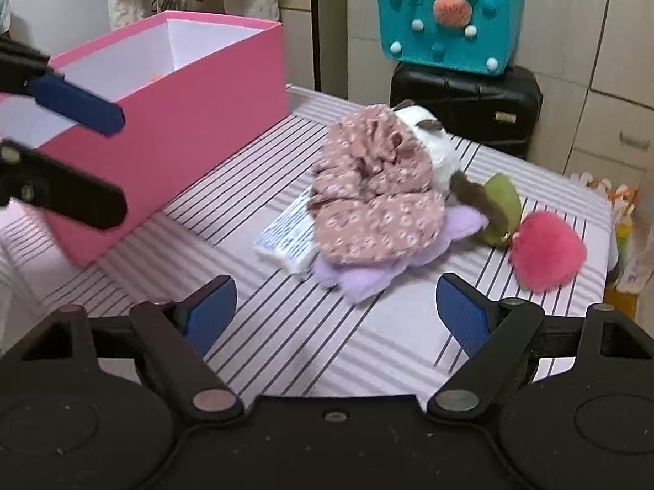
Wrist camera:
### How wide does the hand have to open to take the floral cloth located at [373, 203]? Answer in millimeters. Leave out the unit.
78

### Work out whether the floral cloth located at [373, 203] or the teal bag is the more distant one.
teal bag

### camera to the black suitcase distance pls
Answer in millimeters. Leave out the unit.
825

